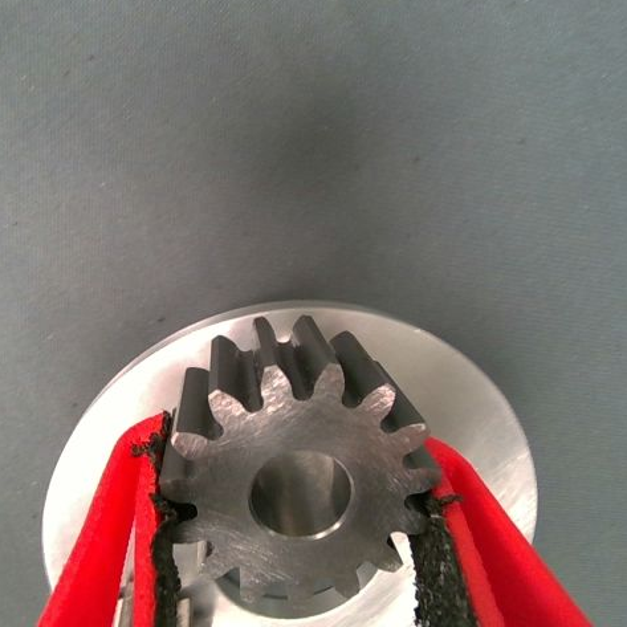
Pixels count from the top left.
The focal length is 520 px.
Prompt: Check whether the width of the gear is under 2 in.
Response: yes

